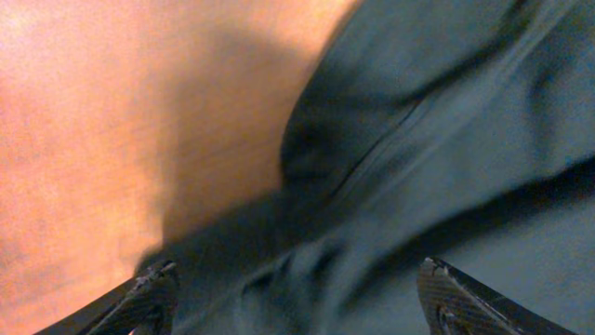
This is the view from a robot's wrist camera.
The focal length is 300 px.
Q: please estimate depth for the point at column 543, row 22
Options: 180 millimeters | 120 millimeters
A: 180 millimeters
Q: How far is the point at column 60, row 79 from me, looking through this camera?
Options: 307 millimeters | 181 millimeters | 521 millimeters | 107 millimeters
A: 181 millimeters
Q: What is the depth value of the point at column 194, row 184?
Options: 329 millimeters | 617 millimeters | 176 millimeters
A: 176 millimeters
Q: Compute the norm of the vector from the point at column 194, row 184 to the point at column 553, row 311.
Options: 211 millimeters | 119 millimeters
A: 211 millimeters
